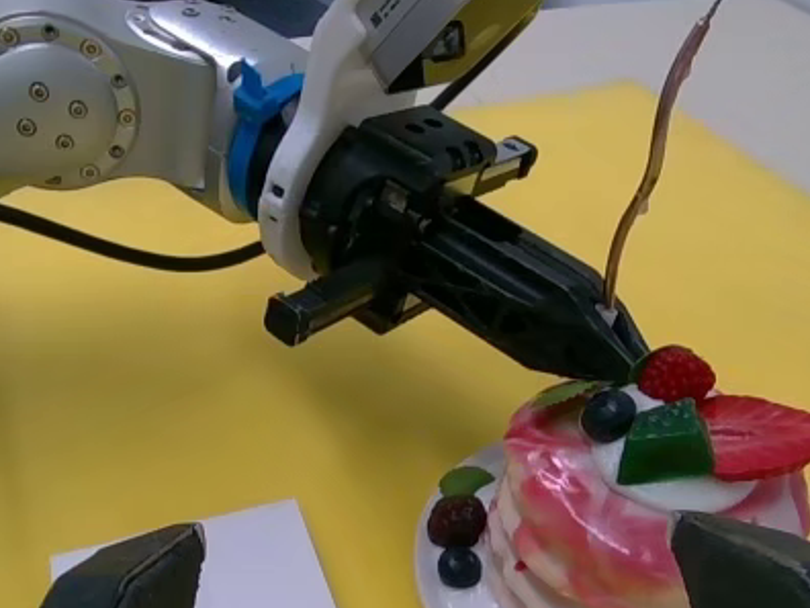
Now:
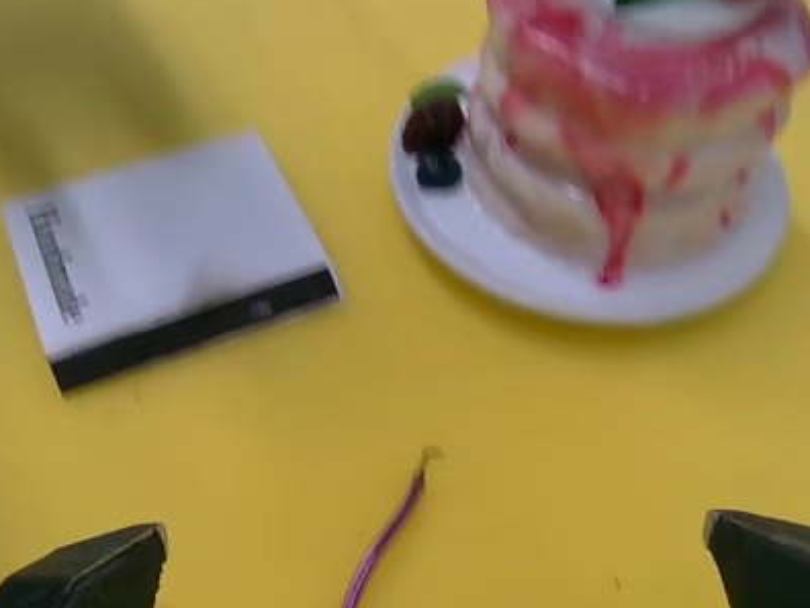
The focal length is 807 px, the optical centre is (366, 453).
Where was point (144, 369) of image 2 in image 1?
out of view
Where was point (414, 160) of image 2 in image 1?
[437, 550]
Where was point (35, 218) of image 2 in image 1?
hidden
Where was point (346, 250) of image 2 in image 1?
out of view
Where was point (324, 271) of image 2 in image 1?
out of view
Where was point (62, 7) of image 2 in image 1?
[140, 363]
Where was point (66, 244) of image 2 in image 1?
hidden
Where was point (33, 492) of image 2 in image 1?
out of view
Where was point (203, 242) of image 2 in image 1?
out of view
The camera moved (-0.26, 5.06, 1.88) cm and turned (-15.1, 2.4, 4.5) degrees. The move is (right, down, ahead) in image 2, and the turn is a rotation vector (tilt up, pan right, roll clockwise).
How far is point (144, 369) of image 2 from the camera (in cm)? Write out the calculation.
Match in image 1: out of view, so can't triangulate
Estimated depth ≈ 21.8 cm
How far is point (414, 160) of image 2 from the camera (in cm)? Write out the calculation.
Match in image 1: (437, 550)
Lens distortion: small
Without the rotation = (437, 550) rotated by (15.1, -2.4, -4.5) degrees = (402, 332)
Shift in y = 332 - 160 = 172 px
Pixels from centre = 332 - 453 = -121 px
Depth = (focal length · move down - pixels from centre · move ahead) / shift = (807 · 5.06 - (-121) · 1.88) / 172 = (4083.42 - (-227.48)) / 172 = 4310.9 / 172 = 25.1 cm
